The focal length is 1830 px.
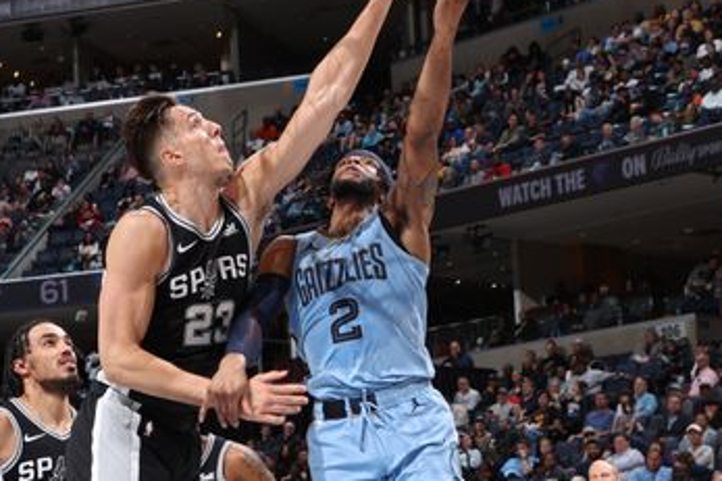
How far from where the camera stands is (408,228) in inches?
280

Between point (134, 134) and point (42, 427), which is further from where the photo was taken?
point (42, 427)

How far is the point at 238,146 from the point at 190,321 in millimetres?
32959

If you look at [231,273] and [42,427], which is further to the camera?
[42,427]

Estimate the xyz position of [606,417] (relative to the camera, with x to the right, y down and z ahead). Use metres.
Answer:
(3.02, 2.19, 22.89)

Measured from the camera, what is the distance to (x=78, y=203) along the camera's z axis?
3804cm

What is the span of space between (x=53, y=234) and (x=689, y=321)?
14.8m

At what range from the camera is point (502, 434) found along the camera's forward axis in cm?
2440

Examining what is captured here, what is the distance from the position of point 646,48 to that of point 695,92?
2909 mm

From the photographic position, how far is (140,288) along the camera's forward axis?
5.55 meters

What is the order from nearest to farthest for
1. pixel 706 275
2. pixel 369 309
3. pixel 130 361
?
pixel 130 361
pixel 369 309
pixel 706 275

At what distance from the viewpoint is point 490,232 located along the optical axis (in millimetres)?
33098

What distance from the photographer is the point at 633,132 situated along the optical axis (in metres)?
28.4

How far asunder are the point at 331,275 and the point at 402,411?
1.98ft

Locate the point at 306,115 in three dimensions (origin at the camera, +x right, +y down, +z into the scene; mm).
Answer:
(-184, -420, 6217)

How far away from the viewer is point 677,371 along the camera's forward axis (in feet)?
79.4

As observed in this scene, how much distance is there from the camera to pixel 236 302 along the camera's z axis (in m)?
5.84

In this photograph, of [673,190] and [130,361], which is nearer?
[130,361]

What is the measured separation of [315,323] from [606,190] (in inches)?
850

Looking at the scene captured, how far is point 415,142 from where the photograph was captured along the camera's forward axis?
22.1ft

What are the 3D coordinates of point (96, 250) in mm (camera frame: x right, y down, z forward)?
(-5158, 189, 35568)

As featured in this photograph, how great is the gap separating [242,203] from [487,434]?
747 inches

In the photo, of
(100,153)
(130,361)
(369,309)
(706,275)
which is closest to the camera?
(130,361)
